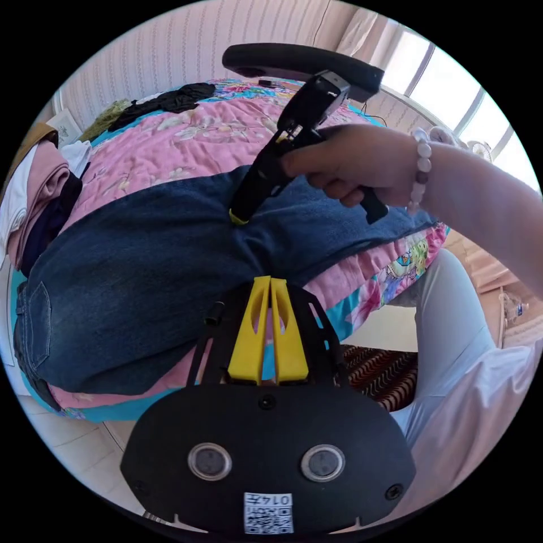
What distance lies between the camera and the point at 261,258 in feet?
0.625

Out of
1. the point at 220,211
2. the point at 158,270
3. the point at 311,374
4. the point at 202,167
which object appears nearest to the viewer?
the point at 311,374

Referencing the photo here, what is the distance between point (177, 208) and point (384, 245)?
1.114 feet

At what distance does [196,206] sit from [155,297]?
0.402 ft

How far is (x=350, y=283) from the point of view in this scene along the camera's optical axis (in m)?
0.220

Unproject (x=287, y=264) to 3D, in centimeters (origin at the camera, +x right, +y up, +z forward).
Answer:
(1.4, 1.5, 19.2)

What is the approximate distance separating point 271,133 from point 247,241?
0.368m

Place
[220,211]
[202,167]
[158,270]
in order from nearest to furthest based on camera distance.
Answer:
[158,270]
[220,211]
[202,167]

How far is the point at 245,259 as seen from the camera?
7.25 inches

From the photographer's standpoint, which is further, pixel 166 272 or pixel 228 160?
pixel 228 160

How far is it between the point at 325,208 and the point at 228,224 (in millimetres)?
147

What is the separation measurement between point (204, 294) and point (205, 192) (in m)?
0.142

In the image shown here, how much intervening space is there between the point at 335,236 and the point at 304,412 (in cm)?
21.3

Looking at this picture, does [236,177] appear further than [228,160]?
No

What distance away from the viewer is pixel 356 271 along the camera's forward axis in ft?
0.734

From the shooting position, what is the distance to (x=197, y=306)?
150mm

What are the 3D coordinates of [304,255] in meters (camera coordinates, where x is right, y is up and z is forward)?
(0.036, 0.027, 0.198)

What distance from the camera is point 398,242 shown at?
0.266 meters

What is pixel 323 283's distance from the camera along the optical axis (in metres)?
0.208

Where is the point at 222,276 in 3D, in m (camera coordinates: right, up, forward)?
(-0.057, 0.001, 0.168)

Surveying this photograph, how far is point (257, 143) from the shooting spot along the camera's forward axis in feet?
0.990

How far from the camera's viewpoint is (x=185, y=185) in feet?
0.606

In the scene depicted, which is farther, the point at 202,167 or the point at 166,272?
the point at 202,167
